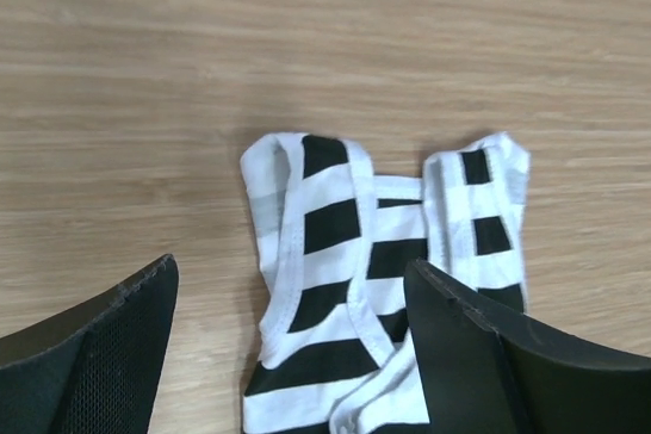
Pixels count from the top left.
The lateral offset of the striped cloth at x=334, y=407 from the gripper fingertips is 1.8 cm right.
Relative to the camera, the striped cloth sits at a depth of 23.8 cm.
